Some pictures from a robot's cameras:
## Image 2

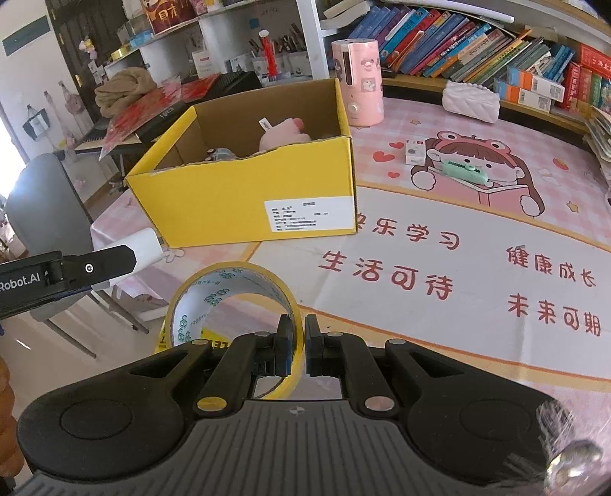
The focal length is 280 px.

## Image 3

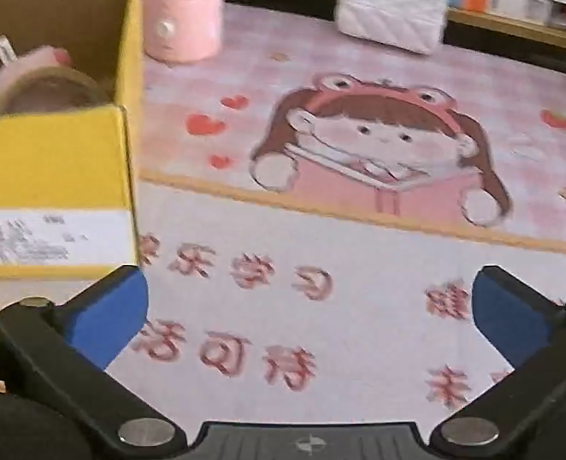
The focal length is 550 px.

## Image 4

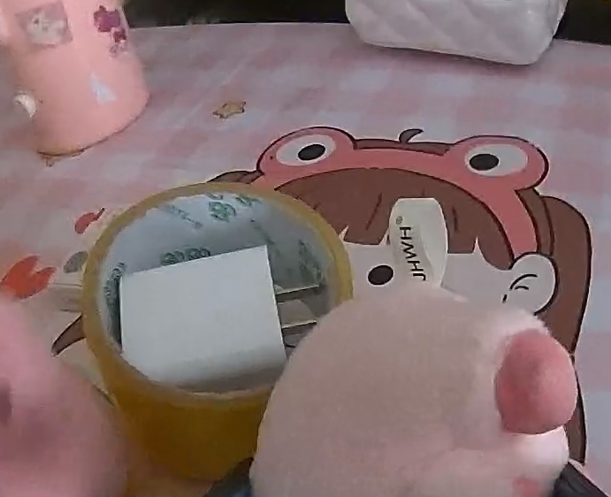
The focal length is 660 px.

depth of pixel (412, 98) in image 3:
51.7 centimetres
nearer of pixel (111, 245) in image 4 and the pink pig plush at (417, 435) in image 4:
The pink pig plush at (417, 435) in image 4
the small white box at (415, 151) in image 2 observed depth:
37.0 centimetres
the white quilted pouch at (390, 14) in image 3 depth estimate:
56.3 centimetres
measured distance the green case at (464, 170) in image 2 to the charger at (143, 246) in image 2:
38.2 centimetres
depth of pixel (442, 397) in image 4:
10.6 centimetres
